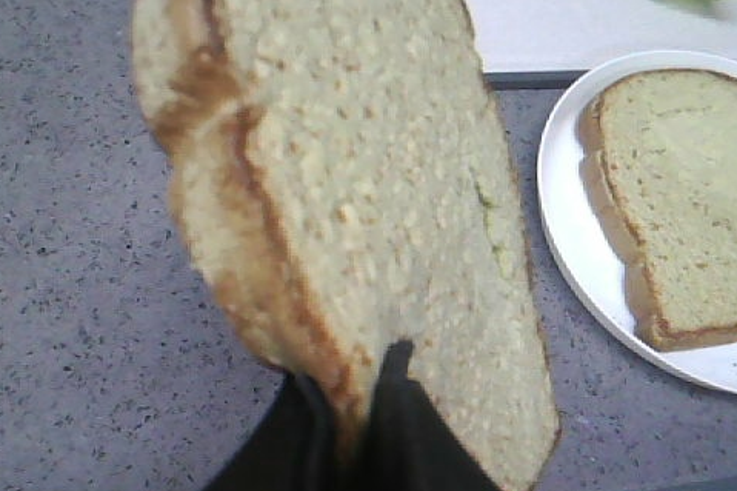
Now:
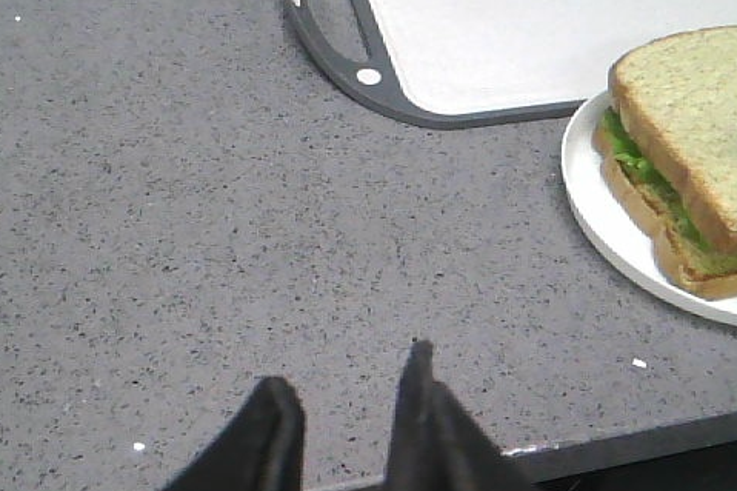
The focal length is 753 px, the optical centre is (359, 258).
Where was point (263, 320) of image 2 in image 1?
[156, 333]
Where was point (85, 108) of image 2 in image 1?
out of view
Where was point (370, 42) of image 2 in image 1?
out of view
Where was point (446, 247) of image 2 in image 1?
hidden
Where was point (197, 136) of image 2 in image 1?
[99, 65]
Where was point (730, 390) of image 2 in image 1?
[675, 461]
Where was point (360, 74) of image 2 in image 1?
hidden
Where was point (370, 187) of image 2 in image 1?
hidden
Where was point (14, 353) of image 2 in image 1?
out of view
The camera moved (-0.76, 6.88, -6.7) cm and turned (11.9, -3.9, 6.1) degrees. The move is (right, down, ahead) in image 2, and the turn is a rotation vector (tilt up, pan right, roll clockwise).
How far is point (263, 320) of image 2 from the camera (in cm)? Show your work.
Match in image 1: (156, 333)
Lens distortion: small
With the camera's turn undone = (156, 333) rotated by (-11.9, 3.9, -6.1) degrees = (220, 513)
Disparity in y = 513 - 320 = 193 px
Pixels from centre = 513 - 258 = 255 px
Depth = (focal length * move down - pixels from centre * move ahead) / disparity = (753 * 6.88 - 255 * (-6.7)) / 193 = (5180.64 - (-1708.5)) / 193 = 6889.14 / 193 = 35.7 cm
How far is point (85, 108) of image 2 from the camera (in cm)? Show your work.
Match in image 1: out of view, so can't triangulate
Estimated depth ~ 45.0 cm
